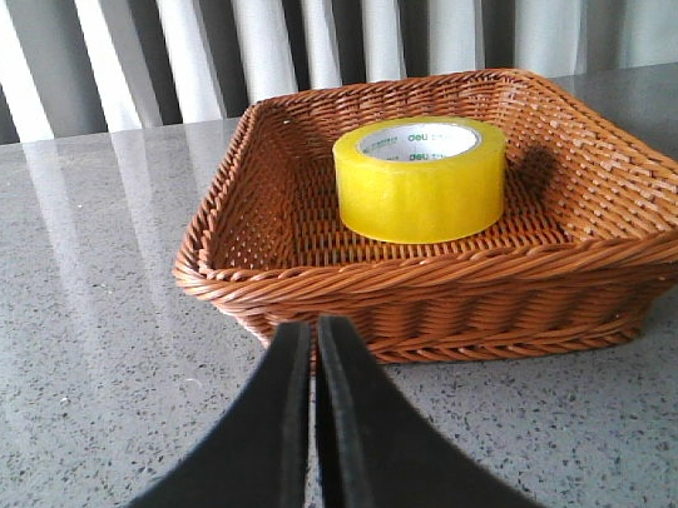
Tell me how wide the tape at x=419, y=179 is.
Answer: around 10.8 centimeters
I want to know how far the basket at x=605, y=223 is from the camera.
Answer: around 34.0 centimeters
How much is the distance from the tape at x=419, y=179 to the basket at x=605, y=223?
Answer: around 10.5 centimeters
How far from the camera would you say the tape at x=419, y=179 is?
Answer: around 36.6 centimeters
